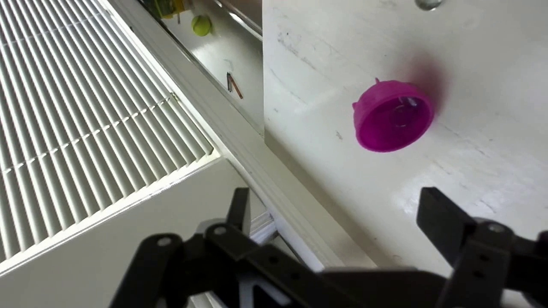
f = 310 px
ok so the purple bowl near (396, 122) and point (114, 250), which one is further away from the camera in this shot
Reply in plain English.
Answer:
Point (114, 250), by depth.
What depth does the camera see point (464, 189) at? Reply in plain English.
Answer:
It's about 25.8 centimetres away.
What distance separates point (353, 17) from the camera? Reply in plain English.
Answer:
Maybe 26.7 centimetres.
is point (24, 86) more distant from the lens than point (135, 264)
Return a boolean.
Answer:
True
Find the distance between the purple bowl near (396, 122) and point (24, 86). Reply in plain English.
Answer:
The distance is about 78.5 centimetres.
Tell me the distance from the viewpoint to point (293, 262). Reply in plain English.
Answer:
I'd estimate 9.0 centimetres.
